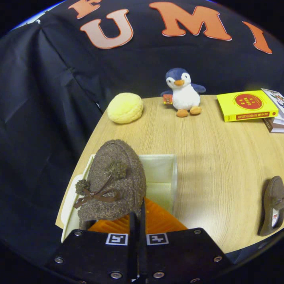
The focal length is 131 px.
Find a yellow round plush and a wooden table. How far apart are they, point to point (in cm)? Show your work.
Yellow round plush: at (125, 108), depth ≈ 51.3 cm
Wooden table: at (220, 164), depth ≈ 34.0 cm
Gap in the image plane ≈ 38.8 cm
Depth gap = 51.3 - 34.0 = 17.3 cm
Total distance = √(gap in the image plane² + depth gap²) = √(38.8² + 17.3²) = 42.5 cm
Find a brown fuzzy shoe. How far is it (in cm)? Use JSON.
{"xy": [113, 180], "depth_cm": 12.7}
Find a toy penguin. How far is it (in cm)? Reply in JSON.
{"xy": [184, 92], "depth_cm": 45.5}
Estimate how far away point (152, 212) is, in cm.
10.4
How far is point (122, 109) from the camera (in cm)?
51.4
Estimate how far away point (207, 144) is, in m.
0.399
